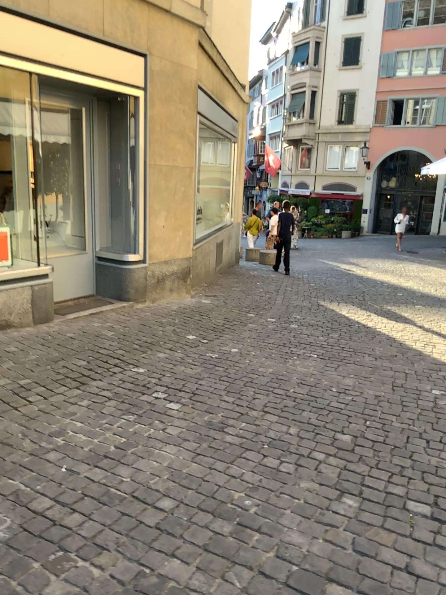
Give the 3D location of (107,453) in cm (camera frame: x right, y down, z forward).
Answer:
(-59, 83, 254)

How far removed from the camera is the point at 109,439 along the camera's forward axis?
268 centimetres

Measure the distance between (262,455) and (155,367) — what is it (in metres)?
1.47

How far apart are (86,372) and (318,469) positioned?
191 cm

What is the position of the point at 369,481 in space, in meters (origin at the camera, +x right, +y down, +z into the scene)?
(0.73, 0.94, 2.45)

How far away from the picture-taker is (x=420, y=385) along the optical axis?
3.89m

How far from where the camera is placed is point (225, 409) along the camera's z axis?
3205 millimetres

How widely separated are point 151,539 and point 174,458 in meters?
0.62

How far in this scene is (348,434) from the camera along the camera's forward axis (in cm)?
295

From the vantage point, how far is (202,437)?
2.79m

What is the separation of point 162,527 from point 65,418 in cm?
116

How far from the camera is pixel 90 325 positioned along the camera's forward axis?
486 centimetres

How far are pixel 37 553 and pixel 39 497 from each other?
36cm

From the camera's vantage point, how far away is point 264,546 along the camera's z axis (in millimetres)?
1937

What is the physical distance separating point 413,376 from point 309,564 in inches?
102

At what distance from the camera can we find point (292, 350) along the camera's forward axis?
15.0 feet

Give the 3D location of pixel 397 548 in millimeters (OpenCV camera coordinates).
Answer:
(699, 1028, 1967)

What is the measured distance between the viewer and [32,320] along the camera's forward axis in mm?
4805
